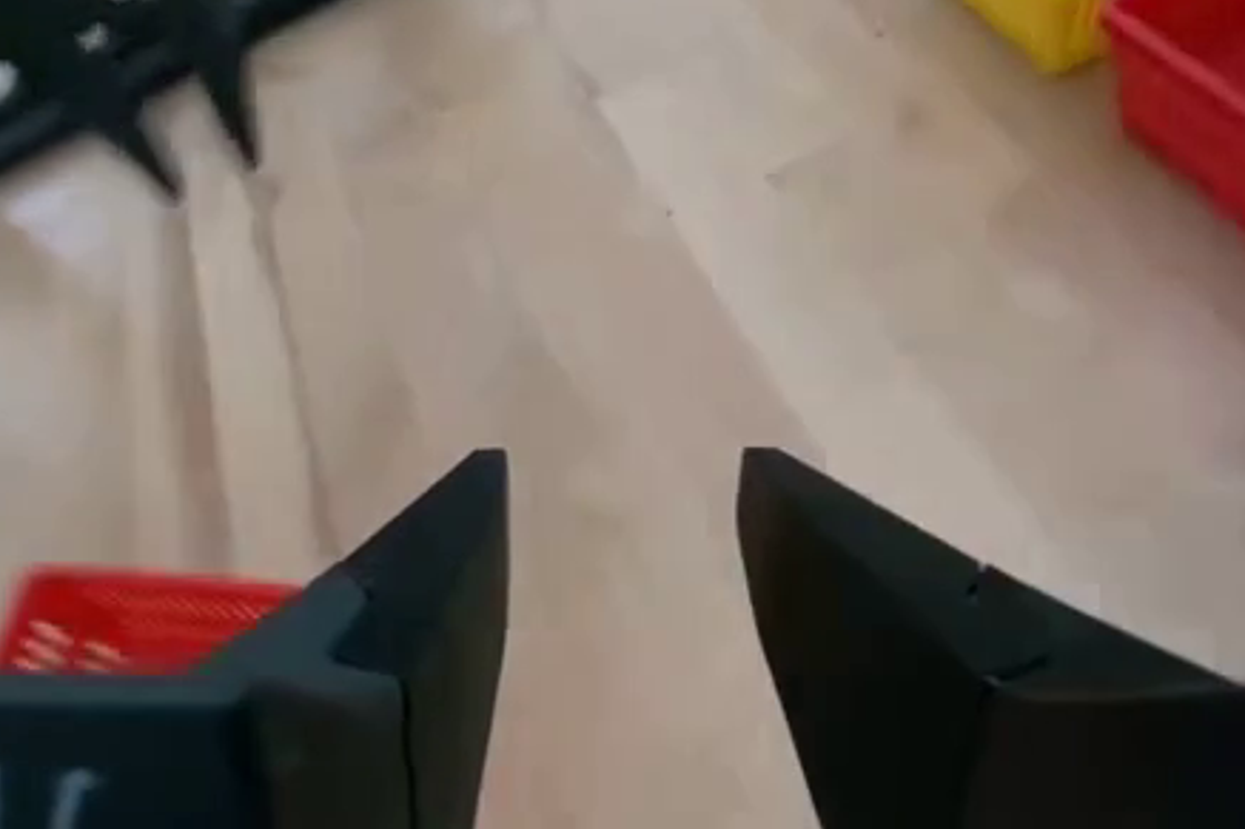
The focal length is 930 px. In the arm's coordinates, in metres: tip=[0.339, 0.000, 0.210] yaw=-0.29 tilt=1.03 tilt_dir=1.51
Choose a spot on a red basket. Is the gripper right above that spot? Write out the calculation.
Red basket: at (103, 622)
Where the gripper would land: (822, 801)
Error right in the image ≈ -0.258 m
Error up in the image ≈ 0.069 m
Image right, in the arm's axes = (cos(yaw), sin(yaw)) = (cos(-0.29), sin(-0.29)) = (0.958, -0.286)
Image up, in the arm's axes = (-sin(yaw), cos(yaw)) = (0.286, 0.958)
Move = error right × image right + error up × image up = -0.258 × (0.958, -0.286) + 0.069 × (0.286, 0.958) = (-0.227, 0.140) m
Goal = tip + move = (0.339, 0.000) + (-0.227, 0.140) = (0.112, 0.140) m
Length of the move = √((-0.227)² + 0.140²) = 0.267 m
Lined up (within 0.02 m)? 0.267 ≥ 0.02, so no
